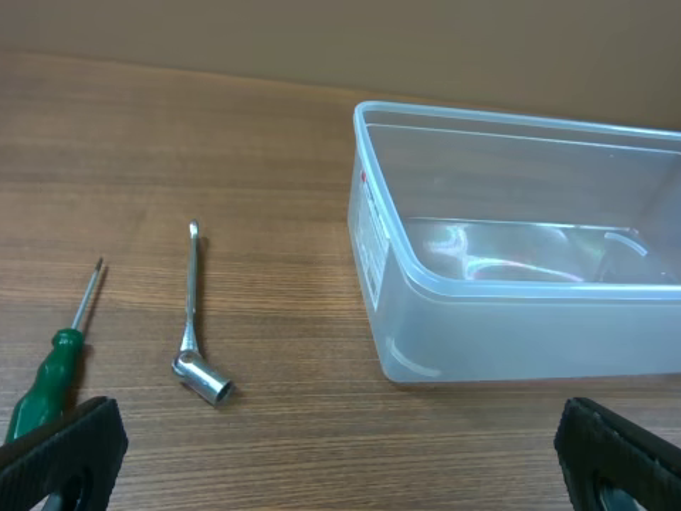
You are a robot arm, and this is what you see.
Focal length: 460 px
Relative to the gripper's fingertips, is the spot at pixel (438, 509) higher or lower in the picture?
lower
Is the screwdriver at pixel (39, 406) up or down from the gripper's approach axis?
down
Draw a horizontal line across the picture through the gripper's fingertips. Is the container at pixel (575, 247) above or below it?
above
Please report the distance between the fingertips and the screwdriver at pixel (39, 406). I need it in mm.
195
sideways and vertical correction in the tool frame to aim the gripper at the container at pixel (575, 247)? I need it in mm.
208 right; 102 down
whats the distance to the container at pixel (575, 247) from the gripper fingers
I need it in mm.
382
